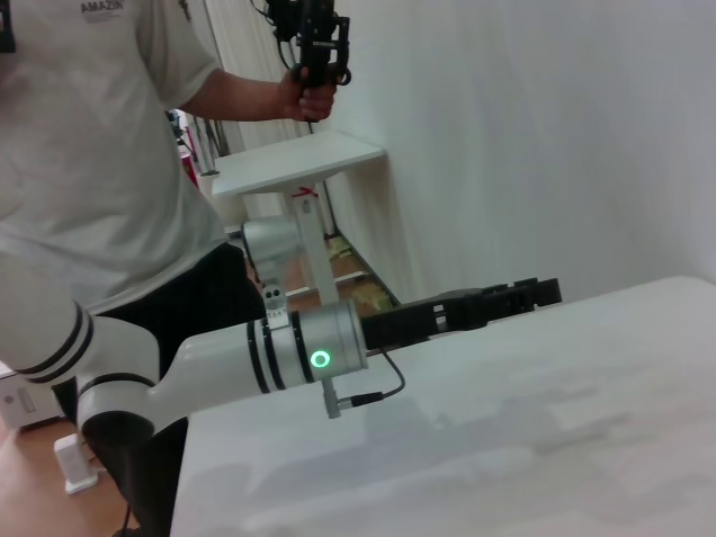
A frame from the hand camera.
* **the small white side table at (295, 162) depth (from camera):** 82.9 in.
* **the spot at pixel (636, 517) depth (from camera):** 18.1 in.
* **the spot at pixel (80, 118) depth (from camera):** 34.5 in.
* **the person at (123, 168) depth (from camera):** 36.1 in.
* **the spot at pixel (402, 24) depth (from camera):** 60.3 in.
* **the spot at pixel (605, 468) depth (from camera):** 20.1 in.
